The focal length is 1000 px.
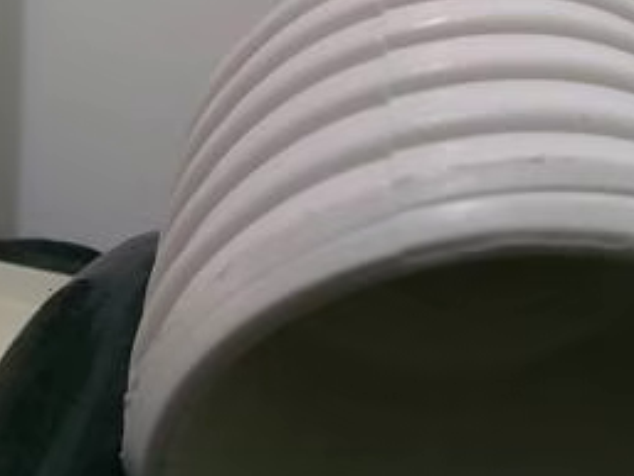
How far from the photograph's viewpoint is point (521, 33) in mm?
64

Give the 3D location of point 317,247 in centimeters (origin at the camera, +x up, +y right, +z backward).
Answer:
(0.0, 0.0, -5.6)

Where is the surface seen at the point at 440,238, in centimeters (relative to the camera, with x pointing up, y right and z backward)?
(0.0, 0.7, -5.3)

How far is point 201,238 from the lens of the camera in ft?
0.210

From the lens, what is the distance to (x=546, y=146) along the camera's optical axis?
5.5cm

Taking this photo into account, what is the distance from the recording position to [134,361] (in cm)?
6.7

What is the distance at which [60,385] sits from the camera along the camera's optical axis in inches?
2.65

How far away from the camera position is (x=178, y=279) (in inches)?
2.54

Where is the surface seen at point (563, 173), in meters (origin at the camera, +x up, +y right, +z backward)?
(0.004, 0.014, -0.054)

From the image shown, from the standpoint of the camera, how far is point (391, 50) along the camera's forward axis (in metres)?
0.063

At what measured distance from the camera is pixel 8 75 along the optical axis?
0.688 metres

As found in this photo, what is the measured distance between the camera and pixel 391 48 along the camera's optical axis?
6.3cm
